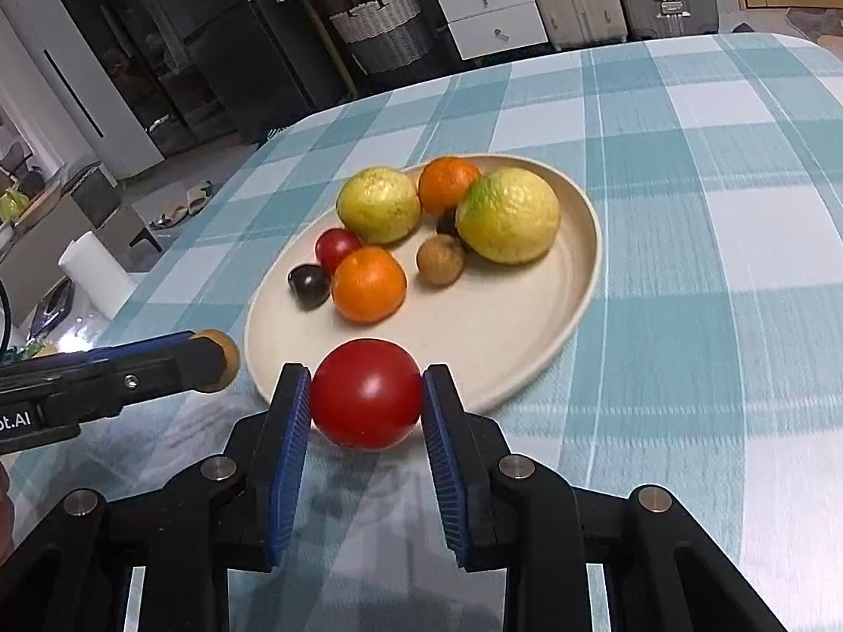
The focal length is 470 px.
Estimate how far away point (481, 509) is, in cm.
7.0
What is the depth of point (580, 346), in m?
0.188
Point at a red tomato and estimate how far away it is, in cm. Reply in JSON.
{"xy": [364, 402], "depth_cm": 11.4}
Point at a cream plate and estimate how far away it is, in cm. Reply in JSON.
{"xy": [524, 319], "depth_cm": 21.0}
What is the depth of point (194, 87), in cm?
235.4
